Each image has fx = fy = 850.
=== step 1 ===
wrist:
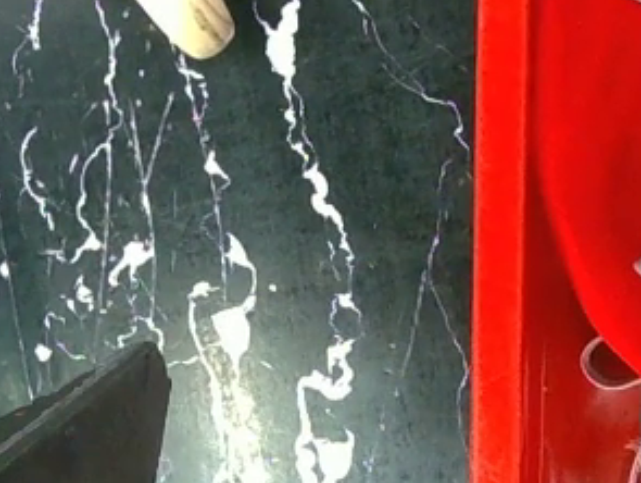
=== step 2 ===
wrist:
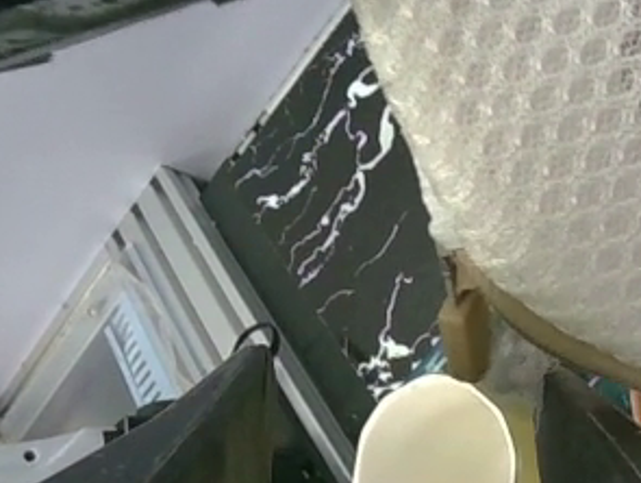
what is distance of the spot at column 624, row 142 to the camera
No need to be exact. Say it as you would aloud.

four inches

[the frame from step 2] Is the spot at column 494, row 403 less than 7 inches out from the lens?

no

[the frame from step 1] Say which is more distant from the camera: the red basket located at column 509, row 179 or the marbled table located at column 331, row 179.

the marbled table

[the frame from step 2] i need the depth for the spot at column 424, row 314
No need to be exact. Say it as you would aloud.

twenty inches

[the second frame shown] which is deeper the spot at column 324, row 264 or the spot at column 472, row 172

the spot at column 324, row 264

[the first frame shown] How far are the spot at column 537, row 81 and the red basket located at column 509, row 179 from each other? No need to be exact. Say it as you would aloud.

one inch

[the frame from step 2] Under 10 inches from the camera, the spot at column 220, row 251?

no

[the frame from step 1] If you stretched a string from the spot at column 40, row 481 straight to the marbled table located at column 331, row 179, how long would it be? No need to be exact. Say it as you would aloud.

nine inches

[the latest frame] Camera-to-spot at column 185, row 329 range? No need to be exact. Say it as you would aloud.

twenty-five inches

